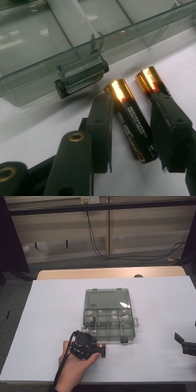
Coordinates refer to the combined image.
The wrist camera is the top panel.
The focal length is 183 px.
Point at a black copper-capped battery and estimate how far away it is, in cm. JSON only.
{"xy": [131, 122], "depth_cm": 9.5}
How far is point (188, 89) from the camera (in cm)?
13.1
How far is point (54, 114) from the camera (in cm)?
10.7
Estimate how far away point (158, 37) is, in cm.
12.0
